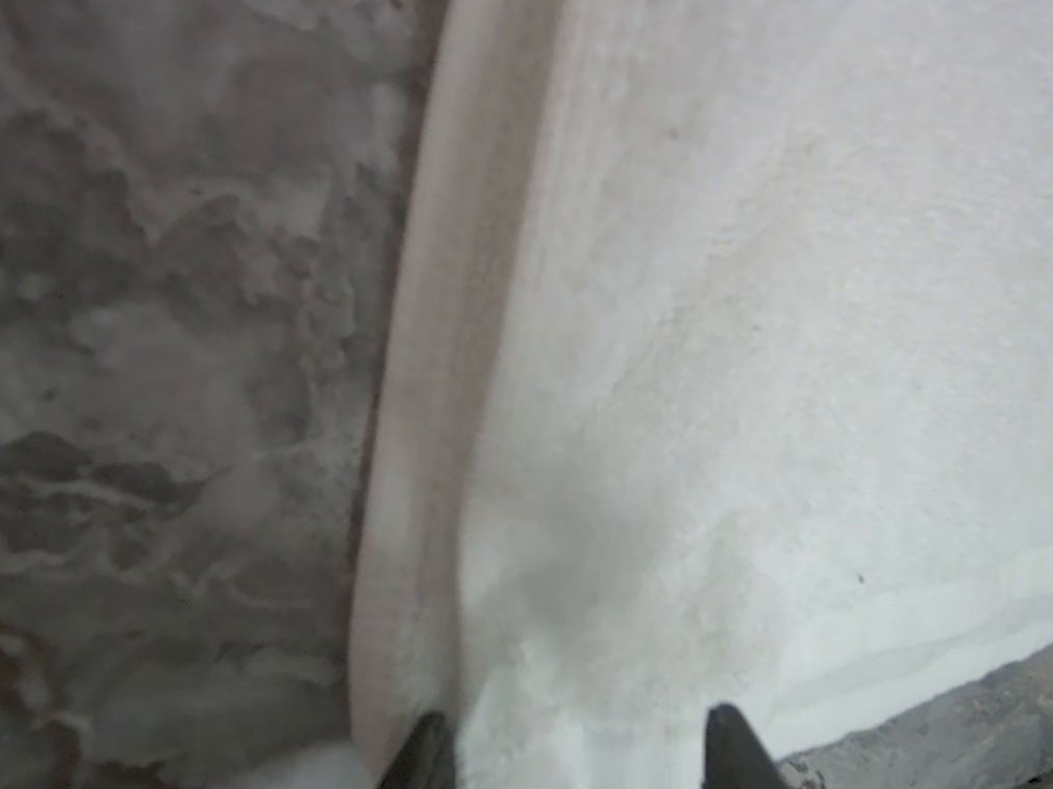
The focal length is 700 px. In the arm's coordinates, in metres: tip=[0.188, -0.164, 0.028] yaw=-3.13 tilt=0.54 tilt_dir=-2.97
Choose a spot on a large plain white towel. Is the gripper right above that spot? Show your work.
Large plain white towel: pixel (948, 195)
Spot straight below the gripper: (528, 681)
Error right in the picture ~ 0.067 m
Error up in the picture ~ 0.064 m
Picture right, in the arm's axes = (cos(yaw), sin(yaw)) = (cos(-3.13), sin(-3.13)) = (-1.000, -0.012)
Picture up, in the arm's axes = (-sin(yaw), cos(yaw)) = (0.012, -1.000)
Move = error right * picture right + error up * picture up = 0.067 * (-1.000, -0.012) + 0.064 * (0.012, -1.000) = (-0.066, -0.065) m
Goal = tip + move = (0.188, -0.164) + (-0.066, -0.065) = (0.122, -0.229) m
Distance to move = sqrt((-0.066)**2 + (-0.065)**2) = 0.093 m
Lined up (within 0.02 m)? 0.093 >= 0.02, so no
